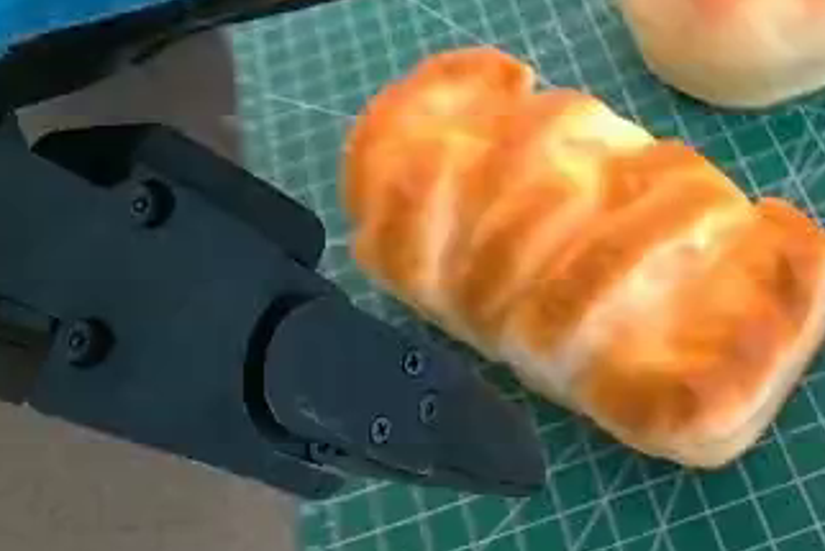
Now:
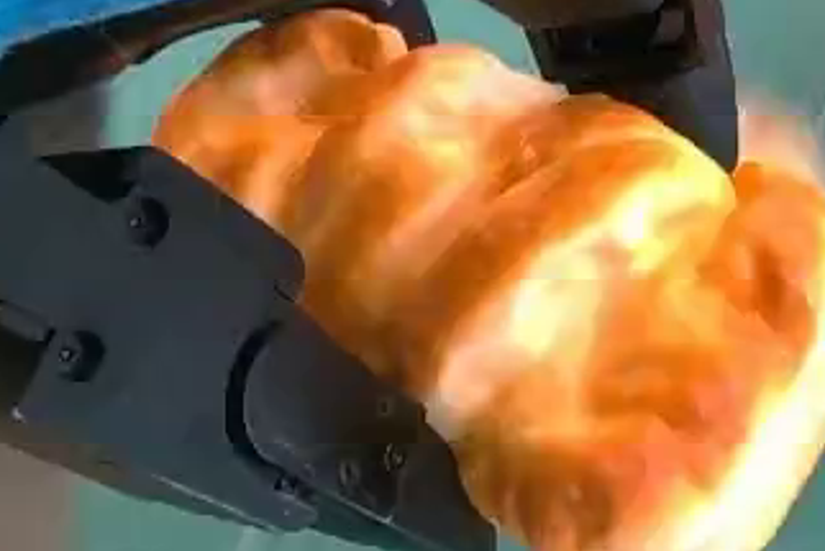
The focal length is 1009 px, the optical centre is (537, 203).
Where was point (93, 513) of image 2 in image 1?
[309, 172]
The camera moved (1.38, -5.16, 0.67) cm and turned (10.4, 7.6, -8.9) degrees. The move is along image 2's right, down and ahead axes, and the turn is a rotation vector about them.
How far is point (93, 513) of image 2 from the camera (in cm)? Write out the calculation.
Match in image 1: (309, 172)
Lens distortion: small
With the camera's turn undone = (309, 172) rotated by (-10.4, -7.6, 8.9) degrees = (154, 311)
Parallax in y = 311 - 513 = -202 px
Pixels from centre = 311 - 203 = 108 px
Depth = (focal length × move down - pixels from centre × move ahead) / parallax = (1009 × (-5.16) - 108 × 0.67) / (-202) = (-5206.44 - 72.36) / (-202) = -5278.8 / (-202) = 26.1 cm
